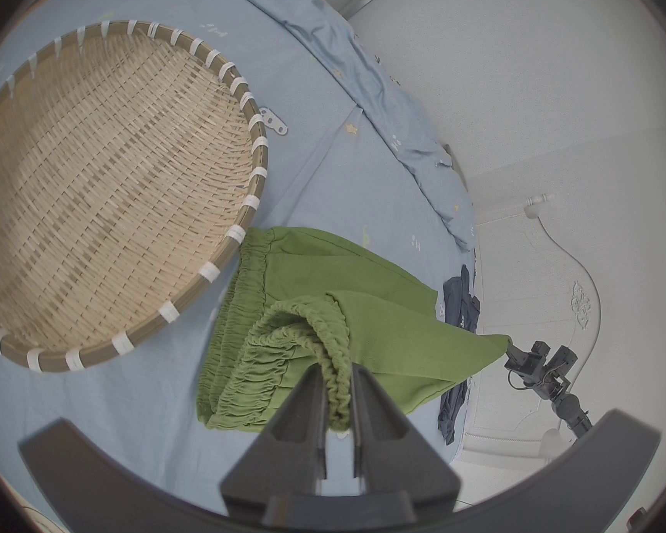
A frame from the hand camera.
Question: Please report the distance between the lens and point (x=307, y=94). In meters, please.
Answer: 0.289m

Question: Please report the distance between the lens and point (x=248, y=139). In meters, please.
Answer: 0.151m

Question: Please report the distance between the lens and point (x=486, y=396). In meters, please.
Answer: 0.682m

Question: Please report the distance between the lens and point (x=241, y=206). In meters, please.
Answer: 0.122m

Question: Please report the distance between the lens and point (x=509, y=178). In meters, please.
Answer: 1.124m

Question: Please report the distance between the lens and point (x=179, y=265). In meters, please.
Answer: 0.127m

